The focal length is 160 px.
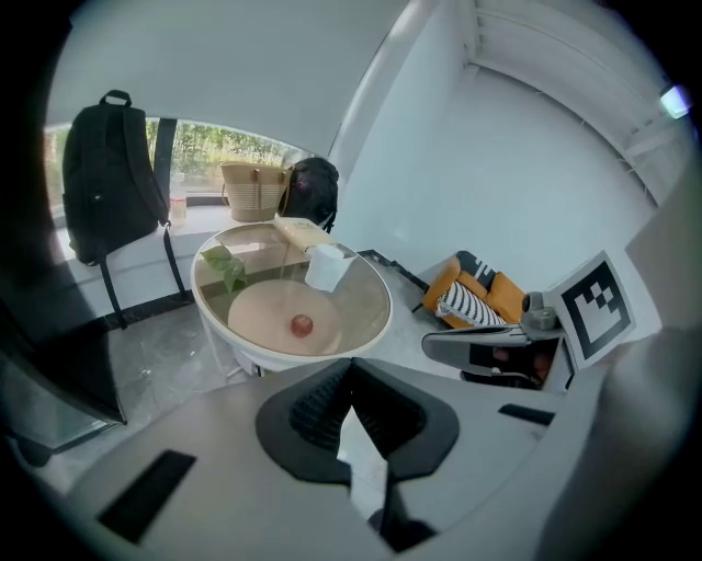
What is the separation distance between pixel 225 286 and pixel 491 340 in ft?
1.526

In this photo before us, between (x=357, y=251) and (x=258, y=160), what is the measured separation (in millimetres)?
1283

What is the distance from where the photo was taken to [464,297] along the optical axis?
3.975ft

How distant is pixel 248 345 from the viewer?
0.812 feet

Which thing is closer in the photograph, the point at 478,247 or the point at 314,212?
the point at 314,212

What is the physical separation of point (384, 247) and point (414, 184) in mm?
833

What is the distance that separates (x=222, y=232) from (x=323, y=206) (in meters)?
0.540

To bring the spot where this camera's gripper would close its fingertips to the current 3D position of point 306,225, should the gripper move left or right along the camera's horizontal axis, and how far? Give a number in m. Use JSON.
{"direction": "left", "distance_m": 0.191}

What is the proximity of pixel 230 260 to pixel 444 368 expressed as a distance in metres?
1.385

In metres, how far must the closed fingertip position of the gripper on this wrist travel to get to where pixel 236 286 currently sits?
0.370

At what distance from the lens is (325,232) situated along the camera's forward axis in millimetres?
673

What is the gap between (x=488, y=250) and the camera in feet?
4.812

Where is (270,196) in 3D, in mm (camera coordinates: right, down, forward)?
(-397, -395, 736)

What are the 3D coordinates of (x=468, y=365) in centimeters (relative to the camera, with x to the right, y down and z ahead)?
(10.3, 7.8, 11.7)

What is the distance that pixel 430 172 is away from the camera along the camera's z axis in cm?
156.4

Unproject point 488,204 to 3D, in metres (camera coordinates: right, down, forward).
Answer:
(1.430, -0.745, 1.356)

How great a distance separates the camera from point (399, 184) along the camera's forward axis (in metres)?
1.737

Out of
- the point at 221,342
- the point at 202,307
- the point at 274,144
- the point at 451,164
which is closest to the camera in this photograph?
the point at 202,307

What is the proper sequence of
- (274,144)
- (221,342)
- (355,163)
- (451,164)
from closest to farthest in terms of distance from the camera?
1. (221,342)
2. (274,144)
3. (355,163)
4. (451,164)

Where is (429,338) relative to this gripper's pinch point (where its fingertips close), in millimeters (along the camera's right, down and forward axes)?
(71, 9, 43)

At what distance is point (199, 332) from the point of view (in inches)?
22.73

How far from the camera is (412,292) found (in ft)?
6.006

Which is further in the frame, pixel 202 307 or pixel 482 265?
pixel 482 265

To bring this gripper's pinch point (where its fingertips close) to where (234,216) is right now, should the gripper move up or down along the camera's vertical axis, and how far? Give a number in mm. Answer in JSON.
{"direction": "up", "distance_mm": 344}

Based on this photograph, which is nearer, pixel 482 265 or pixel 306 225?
pixel 306 225

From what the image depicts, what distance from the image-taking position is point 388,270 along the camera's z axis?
2041 millimetres

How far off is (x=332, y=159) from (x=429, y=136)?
50.69 inches
